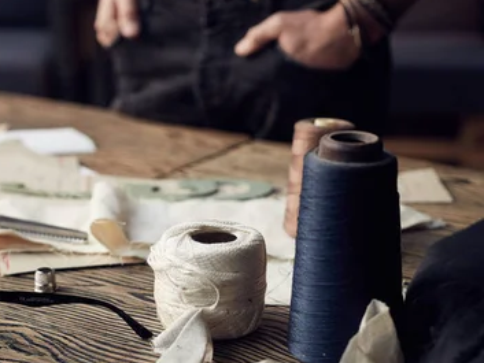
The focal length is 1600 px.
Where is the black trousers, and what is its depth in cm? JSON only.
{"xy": [254, 84], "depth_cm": 189.0}
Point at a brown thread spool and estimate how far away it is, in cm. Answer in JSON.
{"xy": [299, 152], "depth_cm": 141.1}
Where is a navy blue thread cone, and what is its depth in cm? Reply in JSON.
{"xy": [343, 244], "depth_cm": 116.7}
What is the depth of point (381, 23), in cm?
183.5
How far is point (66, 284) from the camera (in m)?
1.386
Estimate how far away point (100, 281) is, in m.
1.399
